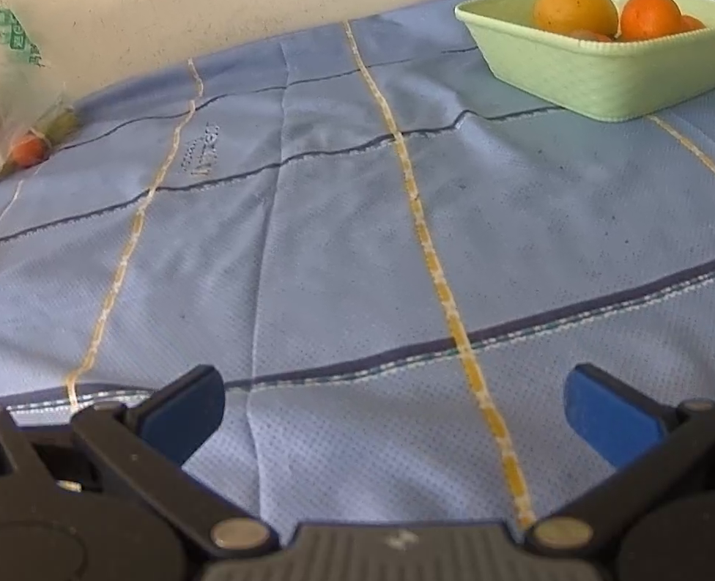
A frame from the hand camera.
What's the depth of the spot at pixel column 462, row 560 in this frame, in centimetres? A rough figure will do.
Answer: about 6 centimetres
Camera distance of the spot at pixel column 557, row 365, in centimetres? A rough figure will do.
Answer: about 18 centimetres
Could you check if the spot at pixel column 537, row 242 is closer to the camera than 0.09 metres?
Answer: no
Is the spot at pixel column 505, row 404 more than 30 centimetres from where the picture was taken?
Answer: no
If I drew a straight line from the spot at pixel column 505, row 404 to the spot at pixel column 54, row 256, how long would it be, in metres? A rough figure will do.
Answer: about 0.26 metres
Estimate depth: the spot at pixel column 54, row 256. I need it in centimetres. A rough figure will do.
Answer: about 29 centimetres
